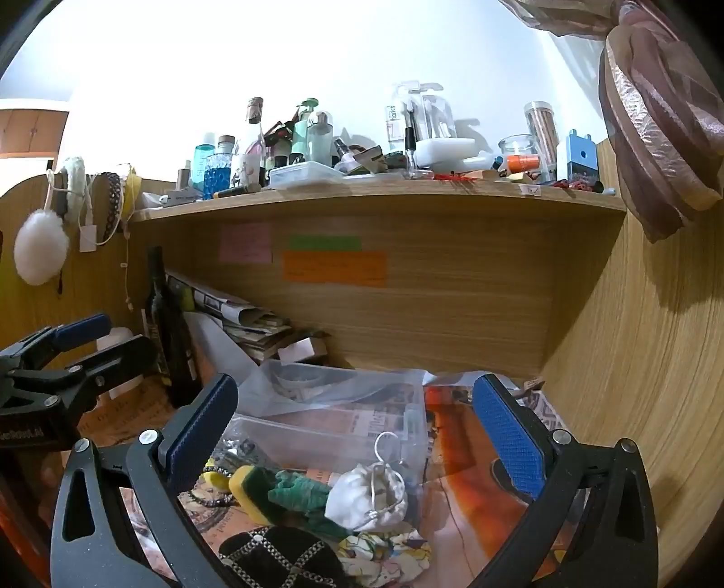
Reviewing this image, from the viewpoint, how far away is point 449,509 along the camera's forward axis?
229mm

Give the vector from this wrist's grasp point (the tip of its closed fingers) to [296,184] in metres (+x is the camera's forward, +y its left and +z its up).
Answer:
(0.144, 0.063, 0.158)

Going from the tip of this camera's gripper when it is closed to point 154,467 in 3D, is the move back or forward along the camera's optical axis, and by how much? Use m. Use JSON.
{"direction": "back", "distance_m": 0.081}

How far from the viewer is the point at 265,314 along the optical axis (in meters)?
0.556

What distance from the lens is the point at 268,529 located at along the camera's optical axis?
181 mm

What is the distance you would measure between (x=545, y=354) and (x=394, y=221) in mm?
376

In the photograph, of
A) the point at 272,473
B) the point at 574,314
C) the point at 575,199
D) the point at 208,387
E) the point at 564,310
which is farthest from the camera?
the point at 564,310

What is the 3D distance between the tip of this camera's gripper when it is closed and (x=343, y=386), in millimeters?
352

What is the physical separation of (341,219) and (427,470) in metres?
0.437

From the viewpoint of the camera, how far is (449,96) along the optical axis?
40.9cm

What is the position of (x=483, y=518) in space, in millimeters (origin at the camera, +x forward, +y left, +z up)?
(204, -137, -234)

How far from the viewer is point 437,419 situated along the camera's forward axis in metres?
0.415

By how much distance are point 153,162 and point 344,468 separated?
0.968 meters

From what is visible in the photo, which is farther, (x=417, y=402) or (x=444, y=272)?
(x=444, y=272)

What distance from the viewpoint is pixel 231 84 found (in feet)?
1.698

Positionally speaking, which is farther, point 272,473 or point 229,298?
point 229,298

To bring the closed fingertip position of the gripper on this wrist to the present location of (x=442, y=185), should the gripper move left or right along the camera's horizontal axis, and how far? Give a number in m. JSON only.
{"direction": "right", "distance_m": 0.084}

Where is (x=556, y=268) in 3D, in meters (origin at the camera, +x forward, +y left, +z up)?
(0.402, -0.359, 0.053)

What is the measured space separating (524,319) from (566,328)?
94 millimetres

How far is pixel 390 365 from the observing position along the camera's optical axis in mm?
532

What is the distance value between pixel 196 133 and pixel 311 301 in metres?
0.577

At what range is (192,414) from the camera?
7.4 cm

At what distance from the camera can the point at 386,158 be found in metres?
0.275

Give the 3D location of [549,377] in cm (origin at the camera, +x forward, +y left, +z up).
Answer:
(39.3, -34.4, -14.0)

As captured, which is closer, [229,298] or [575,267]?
[575,267]

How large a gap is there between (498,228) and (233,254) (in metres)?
0.547

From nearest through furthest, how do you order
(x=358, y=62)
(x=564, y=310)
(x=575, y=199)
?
(x=575, y=199)
(x=564, y=310)
(x=358, y=62)
